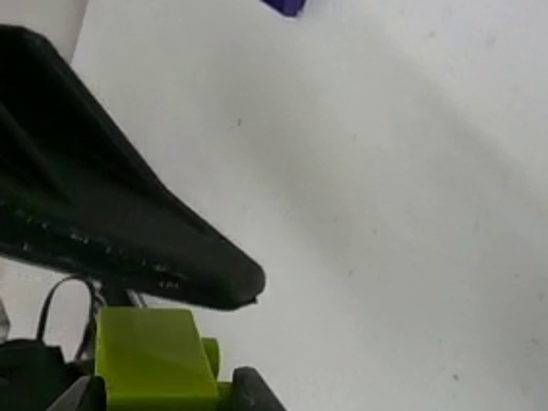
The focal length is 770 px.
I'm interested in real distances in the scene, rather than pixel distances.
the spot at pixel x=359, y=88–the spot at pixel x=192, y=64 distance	17 cm
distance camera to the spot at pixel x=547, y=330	33 cm
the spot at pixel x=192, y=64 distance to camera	55 cm
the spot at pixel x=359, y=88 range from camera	42 cm
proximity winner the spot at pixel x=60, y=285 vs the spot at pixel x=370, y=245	The spot at pixel x=370, y=245
